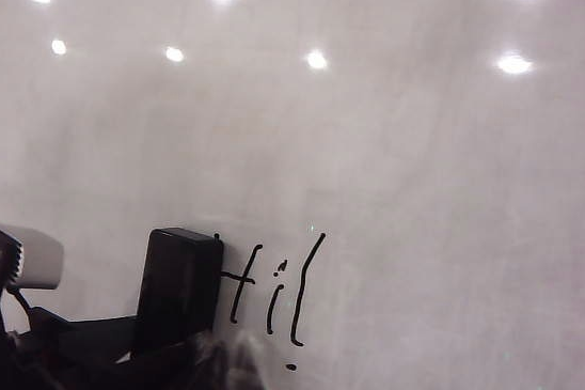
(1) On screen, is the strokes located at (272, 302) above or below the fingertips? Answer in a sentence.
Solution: The strokes located at (272, 302) appears above the fingertips in the picture.
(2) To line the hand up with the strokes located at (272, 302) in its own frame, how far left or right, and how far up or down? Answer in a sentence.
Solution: The alignment correction needed for the strokes located at (272, 302) in the tool frame is 0.012 metres right and 0.128 metres down.
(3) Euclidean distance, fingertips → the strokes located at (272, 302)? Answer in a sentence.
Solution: The straight-line distance between the gripper tips and the strokes located at (272, 302) is 0.216 metres.
